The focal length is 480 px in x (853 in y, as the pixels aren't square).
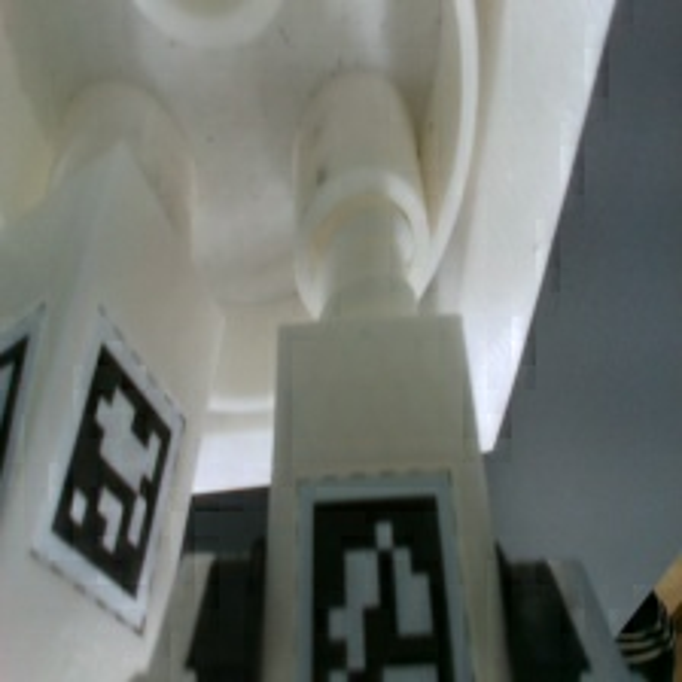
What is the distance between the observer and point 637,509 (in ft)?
0.910

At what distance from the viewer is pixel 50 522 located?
3.03 inches

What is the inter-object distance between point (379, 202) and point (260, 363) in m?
0.066

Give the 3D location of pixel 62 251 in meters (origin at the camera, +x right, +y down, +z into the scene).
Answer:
(-0.052, -0.009, 0.088)

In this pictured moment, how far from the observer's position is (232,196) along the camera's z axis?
0.131 m

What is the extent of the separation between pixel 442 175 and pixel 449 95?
0.033 feet

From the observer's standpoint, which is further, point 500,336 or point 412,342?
point 500,336

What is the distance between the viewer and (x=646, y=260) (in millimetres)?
174

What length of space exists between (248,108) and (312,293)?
1.52 inches

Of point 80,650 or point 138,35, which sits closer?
point 80,650

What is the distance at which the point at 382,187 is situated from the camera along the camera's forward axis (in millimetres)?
90

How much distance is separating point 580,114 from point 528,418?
131 mm

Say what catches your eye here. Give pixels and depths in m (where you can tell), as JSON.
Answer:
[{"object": "upright leg", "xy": [382, 503]}, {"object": "stool leg", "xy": [382, 458]}, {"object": "seat disc", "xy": [290, 123], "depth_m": 0.123}]

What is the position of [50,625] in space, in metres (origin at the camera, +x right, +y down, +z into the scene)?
(-0.047, 0.026, 0.076)

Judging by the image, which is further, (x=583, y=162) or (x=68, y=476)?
(x=583, y=162)

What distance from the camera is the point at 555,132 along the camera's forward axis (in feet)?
0.336

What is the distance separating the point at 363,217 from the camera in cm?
9.1

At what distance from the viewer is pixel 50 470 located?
0.254 ft
